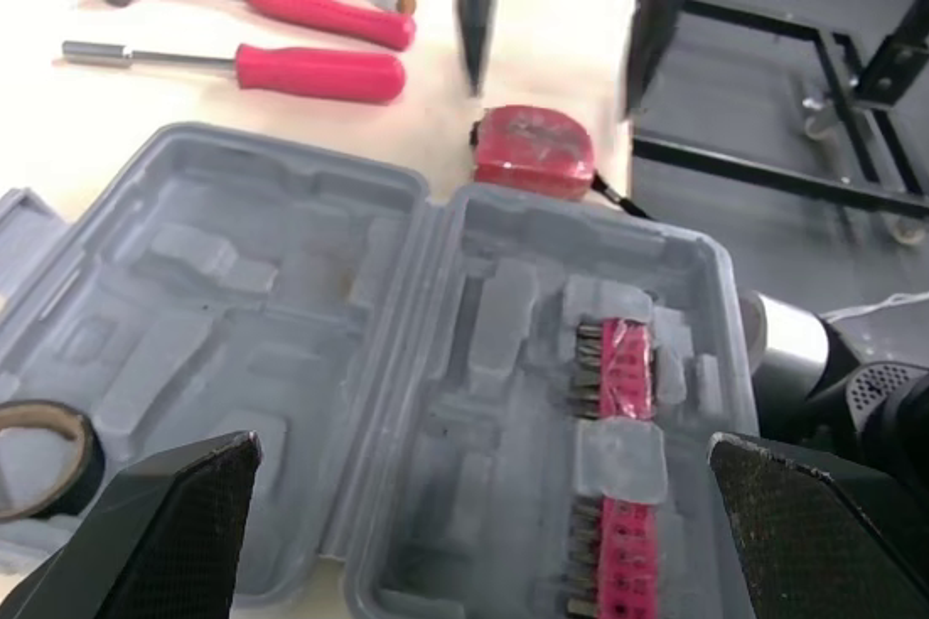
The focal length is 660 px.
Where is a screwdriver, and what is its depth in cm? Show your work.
Location: (299, 71)
Edge pixels: (62, 49), (403, 81)
Size in pixels = √((403 − 62)² + (81 − 49)²) = 342 px
Actual size ≈ 18.1 cm
Distance from the camera = focal length × actual size ÷ size in pixels = 660 × 18.1 ÷ 342 = 34.9 cm
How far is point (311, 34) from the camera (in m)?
0.397
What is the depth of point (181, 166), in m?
0.286
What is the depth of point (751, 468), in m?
0.092
